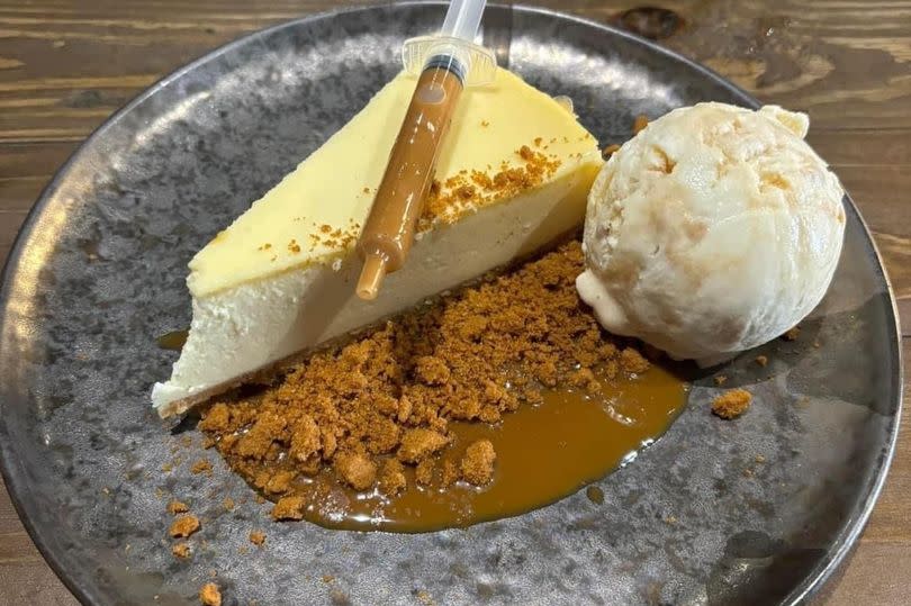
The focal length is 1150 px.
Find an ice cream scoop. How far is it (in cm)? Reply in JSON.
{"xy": [711, 232], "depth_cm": 24.6}
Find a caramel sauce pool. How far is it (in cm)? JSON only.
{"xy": [521, 459], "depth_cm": 25.4}
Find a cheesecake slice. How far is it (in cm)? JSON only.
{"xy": [327, 208], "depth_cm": 26.0}
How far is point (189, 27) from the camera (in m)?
0.35
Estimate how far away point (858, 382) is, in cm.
26.3
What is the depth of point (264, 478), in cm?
24.6
